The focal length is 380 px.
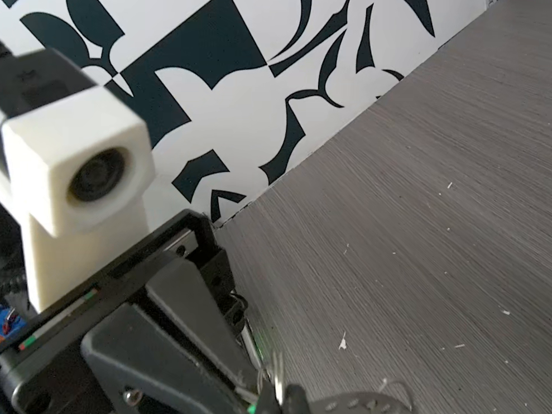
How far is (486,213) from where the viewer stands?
0.459 meters

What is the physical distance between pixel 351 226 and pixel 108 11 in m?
0.452

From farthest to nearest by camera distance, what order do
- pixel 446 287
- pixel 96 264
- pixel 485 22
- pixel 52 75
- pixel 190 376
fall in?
pixel 485 22
pixel 446 287
pixel 96 264
pixel 190 376
pixel 52 75

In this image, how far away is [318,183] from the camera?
0.639m

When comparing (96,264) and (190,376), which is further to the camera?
(96,264)

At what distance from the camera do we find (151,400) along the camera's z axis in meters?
0.152

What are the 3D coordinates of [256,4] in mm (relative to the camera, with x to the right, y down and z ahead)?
(-32, -310, 599)

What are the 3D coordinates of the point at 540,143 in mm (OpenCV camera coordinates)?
(344, -78, 479)

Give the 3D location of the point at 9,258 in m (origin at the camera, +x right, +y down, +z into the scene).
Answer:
(-0.127, 0.022, 0.183)

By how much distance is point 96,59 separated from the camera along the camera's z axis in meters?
0.549

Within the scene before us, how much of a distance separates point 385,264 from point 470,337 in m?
0.126

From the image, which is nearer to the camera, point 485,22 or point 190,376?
point 190,376

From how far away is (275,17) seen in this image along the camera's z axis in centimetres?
62.0

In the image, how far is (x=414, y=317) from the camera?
1.413 feet

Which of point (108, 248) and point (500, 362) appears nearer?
point (108, 248)

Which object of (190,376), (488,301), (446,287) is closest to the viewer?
(190,376)

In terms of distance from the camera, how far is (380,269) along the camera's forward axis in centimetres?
48.9

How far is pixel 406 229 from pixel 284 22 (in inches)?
15.12

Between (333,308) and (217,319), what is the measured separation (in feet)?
1.202

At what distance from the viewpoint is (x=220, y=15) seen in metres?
0.587

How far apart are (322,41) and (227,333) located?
63.1 centimetres

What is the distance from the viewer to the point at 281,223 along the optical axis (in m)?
0.629

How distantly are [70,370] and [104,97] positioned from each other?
91mm
